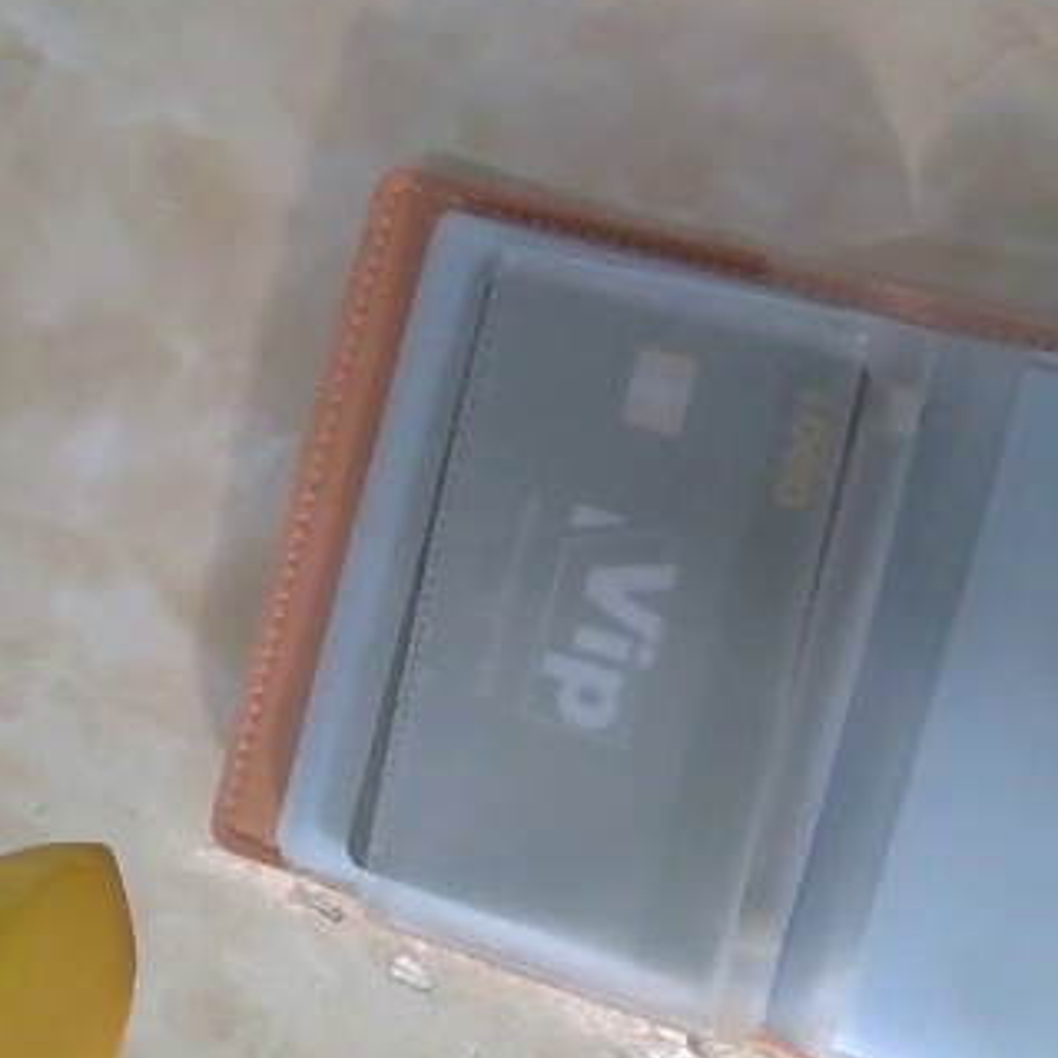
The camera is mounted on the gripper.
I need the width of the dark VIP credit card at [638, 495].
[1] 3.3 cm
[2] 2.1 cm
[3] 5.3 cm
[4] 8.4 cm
3
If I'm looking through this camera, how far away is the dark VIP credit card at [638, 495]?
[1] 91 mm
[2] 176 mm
2
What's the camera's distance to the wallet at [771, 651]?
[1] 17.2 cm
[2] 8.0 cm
1
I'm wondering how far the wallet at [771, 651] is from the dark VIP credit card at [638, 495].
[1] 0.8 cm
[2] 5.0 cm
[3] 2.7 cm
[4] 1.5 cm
3
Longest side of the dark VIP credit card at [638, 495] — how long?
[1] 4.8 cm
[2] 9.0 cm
2
